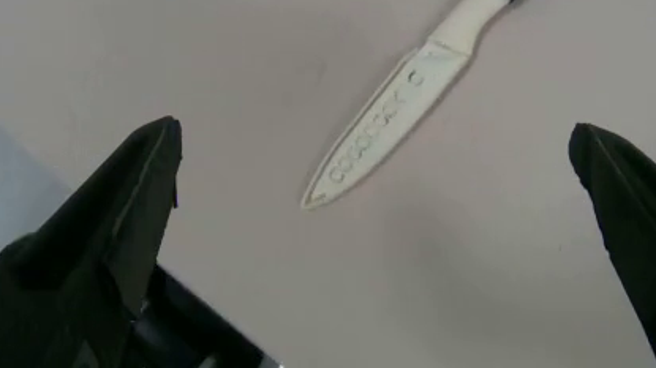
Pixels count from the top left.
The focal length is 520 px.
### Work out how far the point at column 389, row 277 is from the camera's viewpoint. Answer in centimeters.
27.1 centimeters

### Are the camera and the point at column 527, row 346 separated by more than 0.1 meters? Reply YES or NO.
YES

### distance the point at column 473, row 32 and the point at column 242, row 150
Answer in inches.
5.5 inches

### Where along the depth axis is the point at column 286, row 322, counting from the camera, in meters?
0.274 meters

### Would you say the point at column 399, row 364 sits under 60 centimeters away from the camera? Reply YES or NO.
YES

